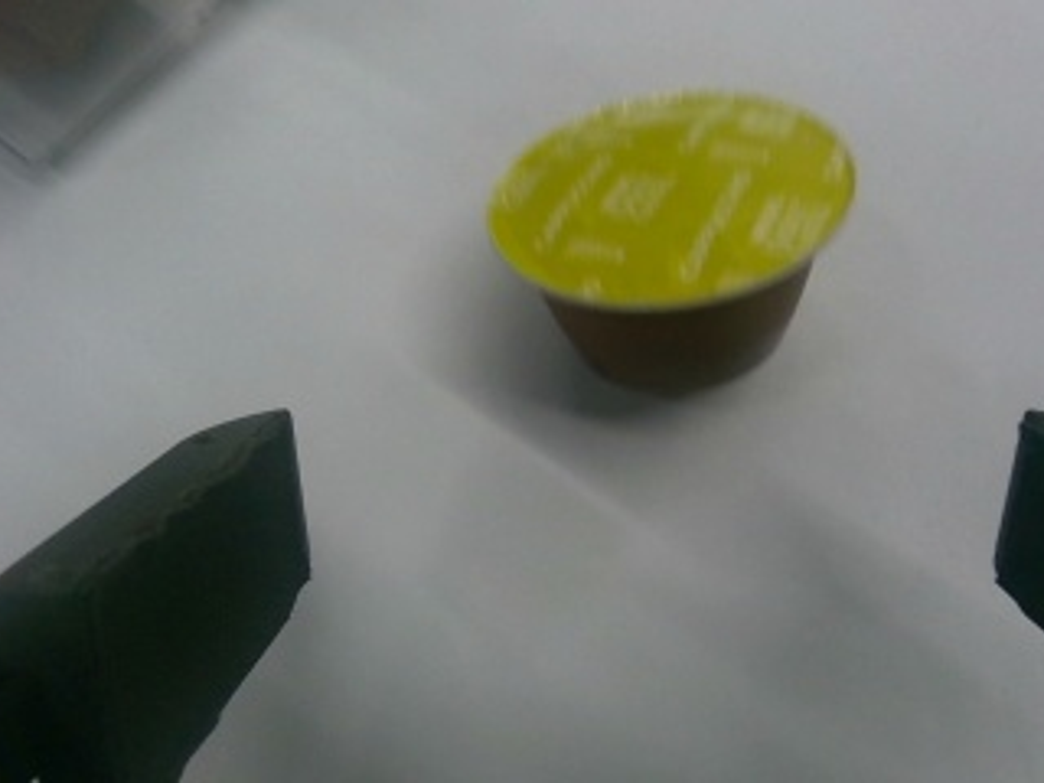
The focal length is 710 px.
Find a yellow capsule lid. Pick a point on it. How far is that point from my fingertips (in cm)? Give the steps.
Where the fingertips would meet: at (641, 445), depth: about 11.2 cm
Yellow capsule lid: at (670, 203), depth: about 9.9 cm
Forward = object depth - fingertip depth = 9.9 - 11.2 = -1.3 cm
Right of the fingertips: about 0.3 cm
Down from the fingertips: about -3.5 cm
Straight-line distance = sqrt(forward^2 + right^2 + down^2) = sqrt((-1.3)^2 + 0.3^2 + (-3.5)^2) = 3.7 cm
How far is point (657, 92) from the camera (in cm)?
15.3
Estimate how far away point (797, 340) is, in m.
0.135
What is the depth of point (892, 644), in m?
0.117
